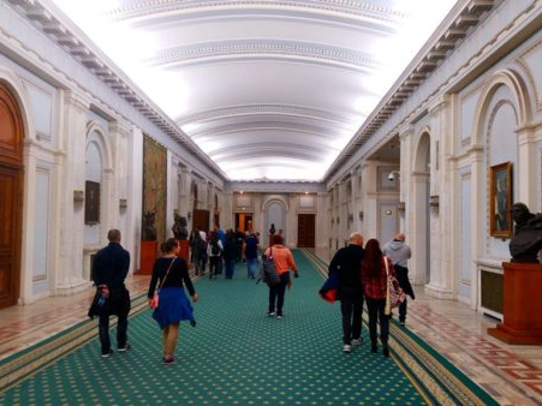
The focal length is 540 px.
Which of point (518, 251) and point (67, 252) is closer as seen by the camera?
point (518, 251)

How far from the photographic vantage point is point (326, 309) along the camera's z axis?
365 inches

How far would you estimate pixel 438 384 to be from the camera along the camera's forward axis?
4678 mm

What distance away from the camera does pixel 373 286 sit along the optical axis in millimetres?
5863

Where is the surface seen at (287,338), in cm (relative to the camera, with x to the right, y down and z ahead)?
(22, 173, 686)

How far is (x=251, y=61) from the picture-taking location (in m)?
14.4

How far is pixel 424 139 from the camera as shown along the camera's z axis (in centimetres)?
1229

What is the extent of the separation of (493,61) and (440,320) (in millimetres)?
4029

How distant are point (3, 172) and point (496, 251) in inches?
305

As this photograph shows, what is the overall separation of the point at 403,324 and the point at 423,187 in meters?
5.73

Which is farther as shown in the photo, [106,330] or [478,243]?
[478,243]

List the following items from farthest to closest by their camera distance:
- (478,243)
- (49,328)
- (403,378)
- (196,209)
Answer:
(196,209)
(478,243)
(49,328)
(403,378)

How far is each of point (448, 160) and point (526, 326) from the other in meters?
4.33

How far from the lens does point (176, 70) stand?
14371 millimetres

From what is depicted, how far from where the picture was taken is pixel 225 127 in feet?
75.4

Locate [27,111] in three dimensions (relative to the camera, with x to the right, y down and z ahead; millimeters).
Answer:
(-4005, -1513, 9053)

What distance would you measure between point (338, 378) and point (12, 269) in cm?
638

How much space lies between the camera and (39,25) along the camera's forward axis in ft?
29.7

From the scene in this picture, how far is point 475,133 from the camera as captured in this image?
8.76 m

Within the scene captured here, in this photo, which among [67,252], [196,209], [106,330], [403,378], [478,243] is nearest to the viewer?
[403,378]

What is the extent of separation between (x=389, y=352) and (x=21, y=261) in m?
6.41

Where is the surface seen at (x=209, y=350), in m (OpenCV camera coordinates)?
(-0.70, 1.68, 6.17)

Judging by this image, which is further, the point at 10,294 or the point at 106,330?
the point at 10,294
